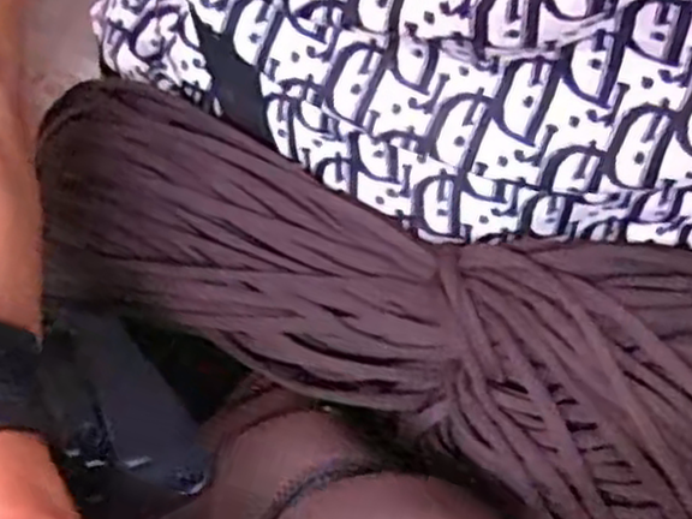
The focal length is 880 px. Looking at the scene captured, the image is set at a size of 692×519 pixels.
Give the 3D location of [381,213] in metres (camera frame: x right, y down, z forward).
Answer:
(0.014, -0.019, 0.353)

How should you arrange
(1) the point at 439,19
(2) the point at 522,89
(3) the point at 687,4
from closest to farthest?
1. (3) the point at 687,4
2. (1) the point at 439,19
3. (2) the point at 522,89

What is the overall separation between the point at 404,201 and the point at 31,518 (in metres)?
0.185

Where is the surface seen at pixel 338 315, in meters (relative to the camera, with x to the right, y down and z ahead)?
(-0.003, 0.022, 0.338)

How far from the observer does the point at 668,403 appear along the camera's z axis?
1.011 ft

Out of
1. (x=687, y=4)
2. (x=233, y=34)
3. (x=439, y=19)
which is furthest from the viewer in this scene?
(x=233, y=34)

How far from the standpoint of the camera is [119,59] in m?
0.421

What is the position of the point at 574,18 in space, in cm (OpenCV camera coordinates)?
(6.4, -6.7, 24.3)

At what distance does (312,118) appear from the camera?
0.340m

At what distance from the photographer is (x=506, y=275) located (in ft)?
1.060

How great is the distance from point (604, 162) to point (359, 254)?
0.102 m

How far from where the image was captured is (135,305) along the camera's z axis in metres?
0.352

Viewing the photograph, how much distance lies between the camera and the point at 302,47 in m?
0.321

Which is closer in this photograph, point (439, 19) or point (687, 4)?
point (687, 4)

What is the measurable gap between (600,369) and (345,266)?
0.102m

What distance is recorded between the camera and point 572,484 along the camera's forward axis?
0.306m

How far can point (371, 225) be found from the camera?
34.3 centimetres

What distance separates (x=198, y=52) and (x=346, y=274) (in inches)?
4.85

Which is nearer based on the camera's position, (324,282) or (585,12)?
(585,12)

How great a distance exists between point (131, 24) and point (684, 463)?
1.007 ft

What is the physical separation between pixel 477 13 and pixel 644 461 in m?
0.167

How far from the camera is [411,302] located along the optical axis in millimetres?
331

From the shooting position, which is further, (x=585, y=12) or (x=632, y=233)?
(x=632, y=233)
